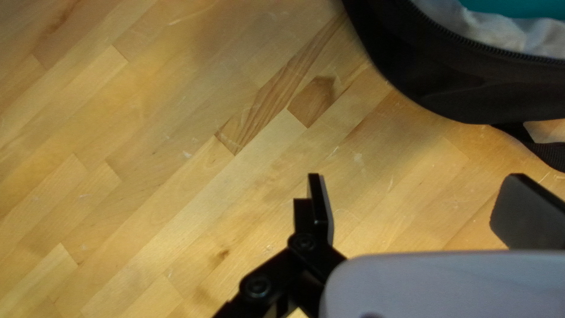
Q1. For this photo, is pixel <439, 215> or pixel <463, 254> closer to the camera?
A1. Pixel <463, 254>, by the look of it.

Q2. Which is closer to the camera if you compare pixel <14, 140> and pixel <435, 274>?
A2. Pixel <435, 274> is the nearer one.

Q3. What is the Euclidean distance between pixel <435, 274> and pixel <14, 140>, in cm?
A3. Close to 36.4 centimeters.

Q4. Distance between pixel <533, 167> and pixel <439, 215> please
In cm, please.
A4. Straight line: 8.2 centimeters.

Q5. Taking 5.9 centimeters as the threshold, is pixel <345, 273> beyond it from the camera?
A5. Yes

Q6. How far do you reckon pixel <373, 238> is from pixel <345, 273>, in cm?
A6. Looks like 17.8 centimeters.

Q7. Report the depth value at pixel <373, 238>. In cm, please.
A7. Somewhere near 24.3 centimeters.

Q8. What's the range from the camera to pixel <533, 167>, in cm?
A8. About 24.0 centimeters from the camera.

